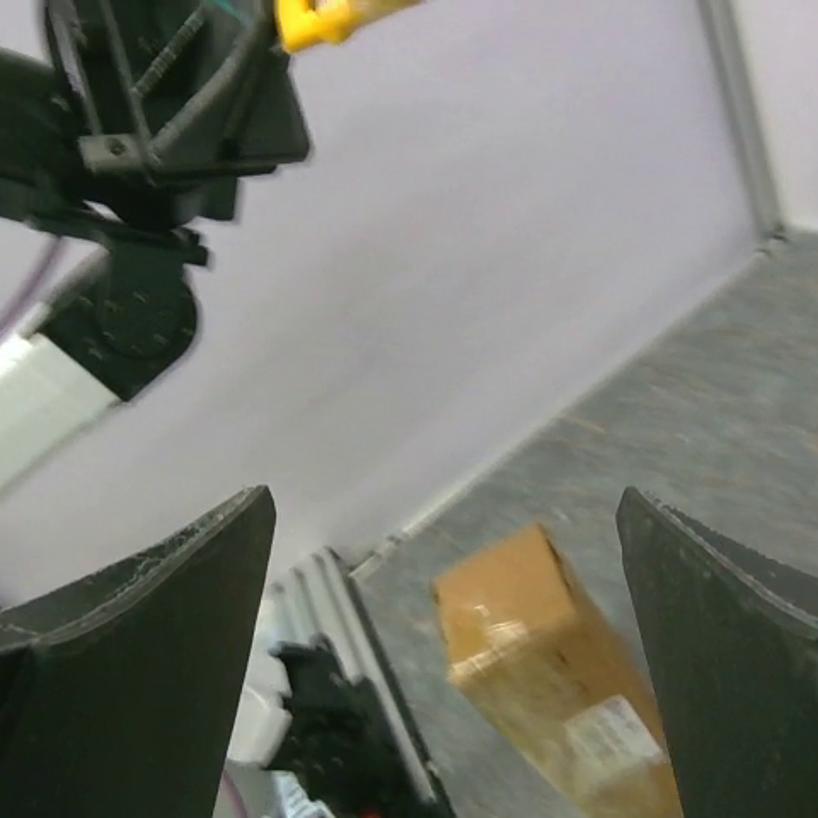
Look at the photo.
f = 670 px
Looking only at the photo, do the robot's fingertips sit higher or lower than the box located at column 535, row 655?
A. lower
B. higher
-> B.
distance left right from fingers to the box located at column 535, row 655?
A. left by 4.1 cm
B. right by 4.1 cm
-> B.
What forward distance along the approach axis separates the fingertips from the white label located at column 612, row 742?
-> 1.8 cm.
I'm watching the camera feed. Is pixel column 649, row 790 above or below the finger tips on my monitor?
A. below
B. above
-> A.
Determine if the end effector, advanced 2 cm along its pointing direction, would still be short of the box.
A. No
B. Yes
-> B.
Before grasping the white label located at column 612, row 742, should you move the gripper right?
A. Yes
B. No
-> A.
